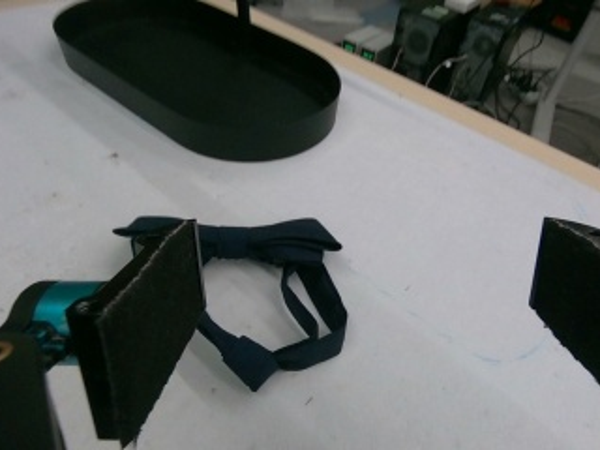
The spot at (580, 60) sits 214 cm from the camera.
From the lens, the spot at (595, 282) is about 8 cm away.
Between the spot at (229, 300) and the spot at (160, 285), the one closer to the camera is the spot at (160, 285).
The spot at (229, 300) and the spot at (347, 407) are 8 cm apart.
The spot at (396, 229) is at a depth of 27 cm.
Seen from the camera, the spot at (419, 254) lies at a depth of 26 cm.
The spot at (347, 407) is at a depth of 19 cm.
